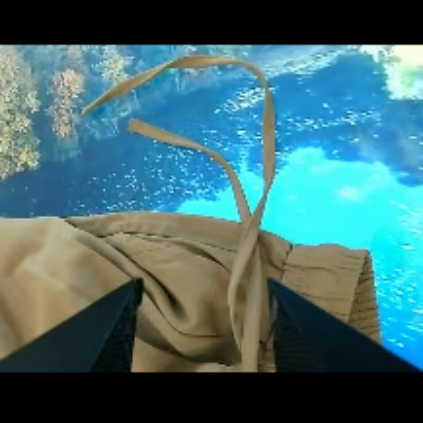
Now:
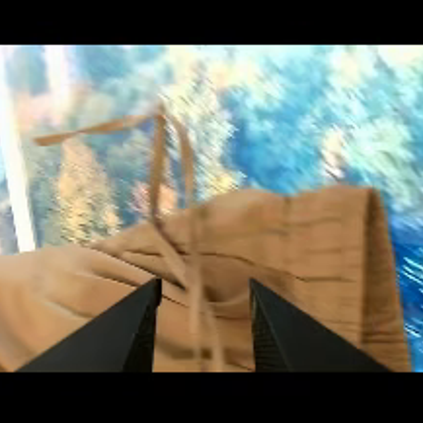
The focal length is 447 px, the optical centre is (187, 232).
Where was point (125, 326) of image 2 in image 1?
on the gripper
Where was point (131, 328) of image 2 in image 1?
on the gripper
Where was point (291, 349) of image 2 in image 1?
on the gripper
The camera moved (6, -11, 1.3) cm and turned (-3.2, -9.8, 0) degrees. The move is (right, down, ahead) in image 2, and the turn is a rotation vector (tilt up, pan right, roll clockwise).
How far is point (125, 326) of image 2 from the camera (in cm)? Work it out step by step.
Match in image 1: it moves with the camera, so can't triangulate
Estimated depth ≈ 12.3 cm
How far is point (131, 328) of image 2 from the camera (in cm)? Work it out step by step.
Match in image 1: it moves with the camera, so can't triangulate
Estimated depth ≈ 12.4 cm
